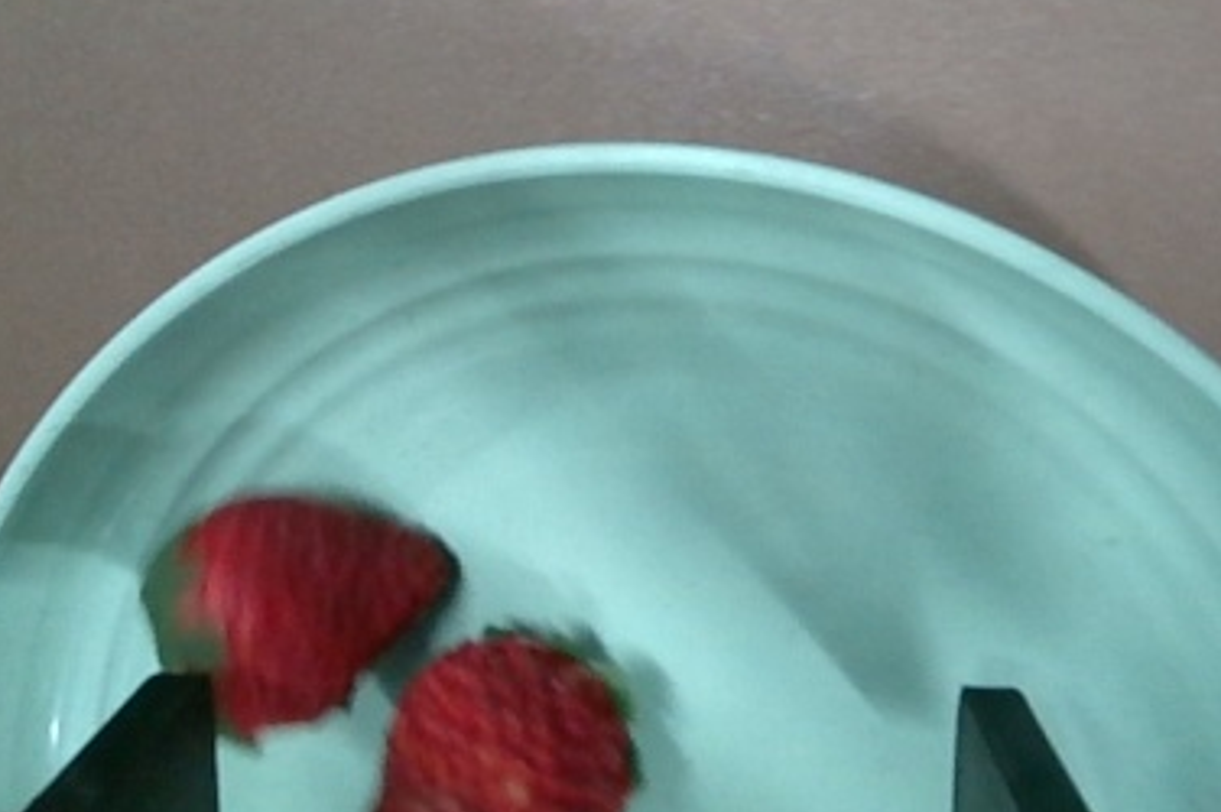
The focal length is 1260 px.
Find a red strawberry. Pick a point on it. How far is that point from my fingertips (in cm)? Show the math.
Where the fingertips would meet: pixel (587, 756), depth ≈ 16.4 cm
Red strawberry: pixel (508, 771), depth ≈ 15.1 cm
Ahead = object depth - fingertip depth = 15.1 - 16.4 = -1.3 cm
Right of the fingertips ≈ -0.9 cm
Down from the fingertips ≈ -0.3 cm
Distance = sqrt(ahead^2 + right^2 + down^2) = sqrt((-1.3)^2 + (-0.9)^2 + (-0.3)^2) = 1.6 cm
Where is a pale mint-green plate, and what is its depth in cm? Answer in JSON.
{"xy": [767, 420], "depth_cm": 16.3}
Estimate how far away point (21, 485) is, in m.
0.158
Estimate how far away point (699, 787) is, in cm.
17.1
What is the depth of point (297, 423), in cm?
16.6
